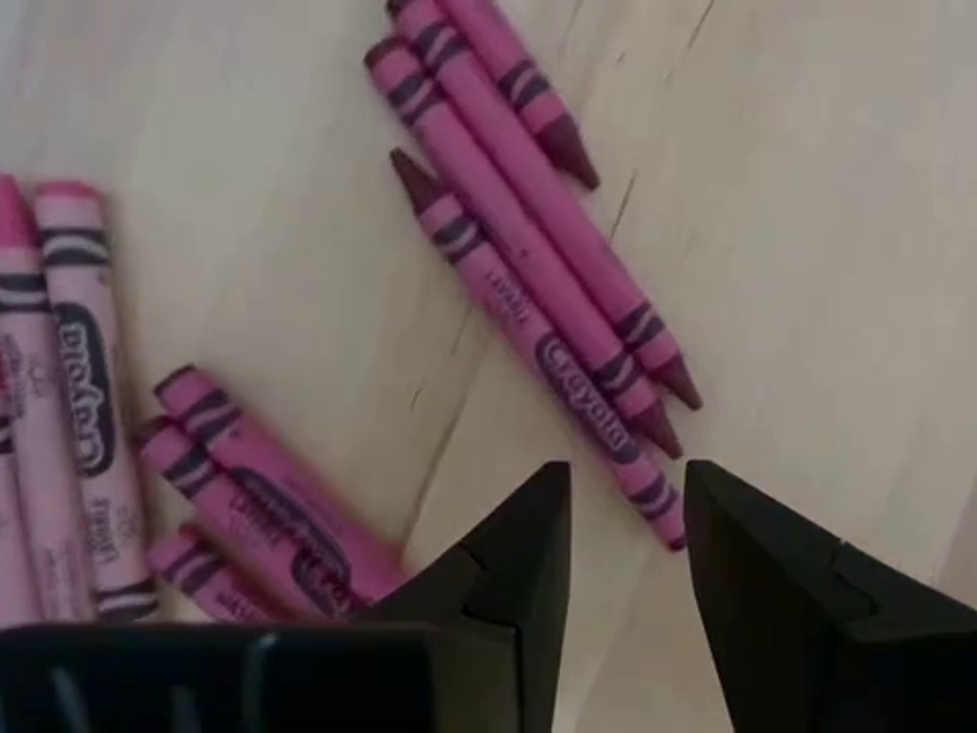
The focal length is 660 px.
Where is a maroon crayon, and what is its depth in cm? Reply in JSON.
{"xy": [410, 90], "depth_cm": 11.4}
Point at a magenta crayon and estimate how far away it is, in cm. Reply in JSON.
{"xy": [17, 286], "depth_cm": 10.7}
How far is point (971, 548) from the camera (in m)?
0.148
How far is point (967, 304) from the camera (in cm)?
14.3
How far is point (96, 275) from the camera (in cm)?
11.1
